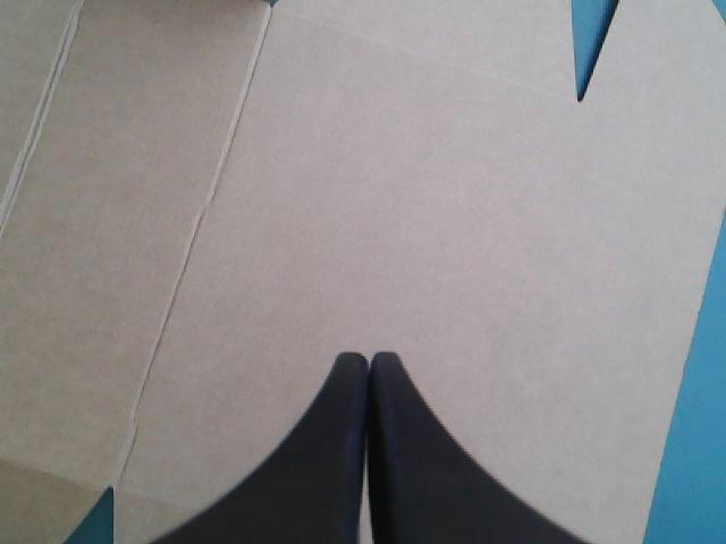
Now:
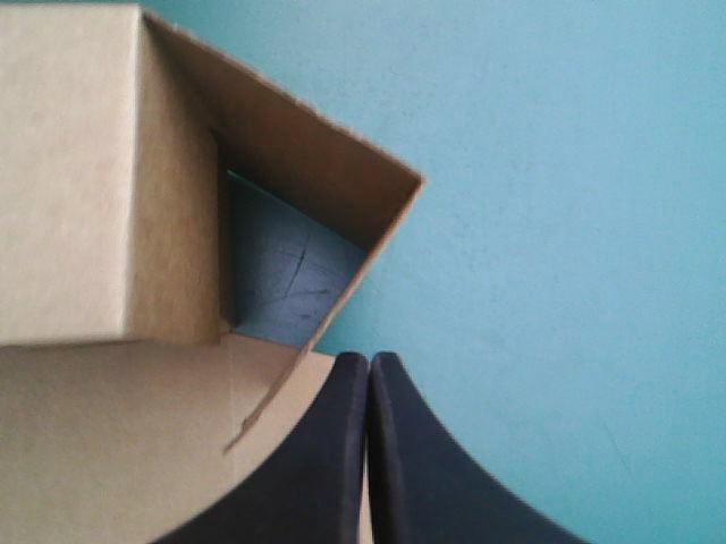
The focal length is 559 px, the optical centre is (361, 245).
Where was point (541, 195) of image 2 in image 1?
out of view
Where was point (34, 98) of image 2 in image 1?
out of view
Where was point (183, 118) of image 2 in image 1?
out of view
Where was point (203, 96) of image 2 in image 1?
out of view
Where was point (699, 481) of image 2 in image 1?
out of view
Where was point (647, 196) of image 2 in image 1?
out of view
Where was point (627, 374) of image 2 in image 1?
out of view
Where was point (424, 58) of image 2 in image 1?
out of view
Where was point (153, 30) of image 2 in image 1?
out of view
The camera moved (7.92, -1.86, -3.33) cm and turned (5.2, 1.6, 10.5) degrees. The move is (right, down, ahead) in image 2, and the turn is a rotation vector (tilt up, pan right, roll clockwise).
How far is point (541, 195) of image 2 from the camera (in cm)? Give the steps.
Match in image 1: out of view, so can't triangulate
Depth by eye: about 37.2 cm
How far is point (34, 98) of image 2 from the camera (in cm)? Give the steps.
Match in image 1: out of view, so can't triangulate
Depth by eye: about 16.2 cm
